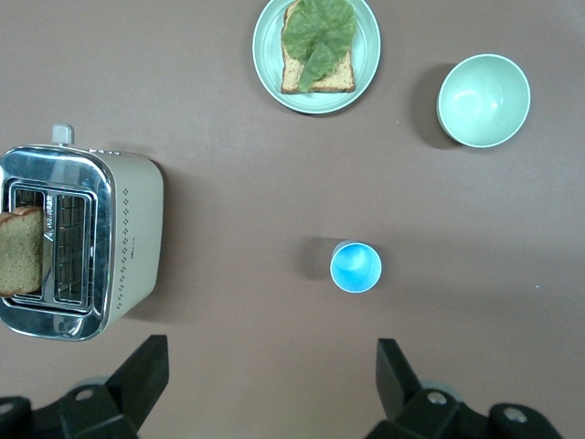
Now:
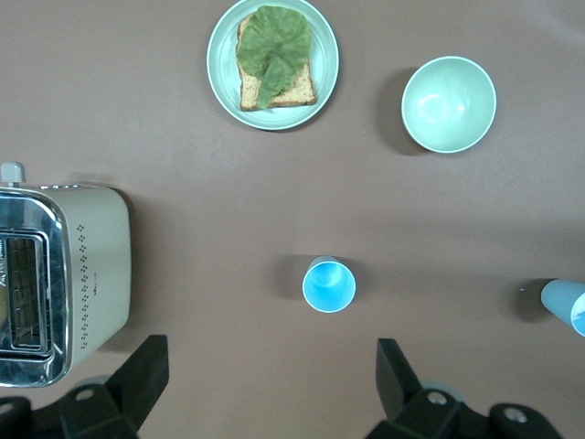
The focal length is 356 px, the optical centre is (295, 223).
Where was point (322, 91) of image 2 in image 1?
[361, 80]
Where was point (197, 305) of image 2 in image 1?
[222, 279]
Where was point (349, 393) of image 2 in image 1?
[362, 375]
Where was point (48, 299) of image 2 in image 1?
[92, 257]
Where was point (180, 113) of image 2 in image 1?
[221, 91]
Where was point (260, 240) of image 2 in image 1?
[289, 221]
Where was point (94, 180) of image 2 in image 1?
[132, 150]
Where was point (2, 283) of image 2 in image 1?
[49, 237]
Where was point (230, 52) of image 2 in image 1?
[275, 35]
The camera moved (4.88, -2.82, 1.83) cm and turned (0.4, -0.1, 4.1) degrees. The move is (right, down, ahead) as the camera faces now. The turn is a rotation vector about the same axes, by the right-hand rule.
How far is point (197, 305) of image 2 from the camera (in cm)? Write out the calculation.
In image 1: (222, 279)
Lens distortion: small
With the camera's turn undone = (222, 279) rotated by (-0.4, 0.1, -4.1) degrees = (227, 287)
Disparity in x = 227 − 197 = 30 px
Pixels from centre = 227 − 295 = -68 px
Depth = (focal length × move right − pixels from centre × move ahead) ÷ disparity = (356 × 4.88 − (-68) × 1.83) ÷ 30 = (1737.28 − (-124.44)) ÷ 30 = 1861.72 ÷ 30 = 62.1 cm
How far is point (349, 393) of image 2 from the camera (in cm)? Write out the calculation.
In image 1: (362, 375)
Lens distortion: small
With the camera's turn undone = (362, 375) rotated by (-0.4, 0.1, -4.1) degrees = (374, 373)
Disparity in x = 374 − 349 = 25 px
Pixels from centre = 374 − 295 = 79 px
Depth = (focal length × move right − pixels from centre × move ahead) ÷ disparity = (356 × 4.88 − 79 × 1.83) ÷ 25 = (1737.28 − 144.57) ÷ 25 = 1592.71 ÷ 25 = 63.7 cm
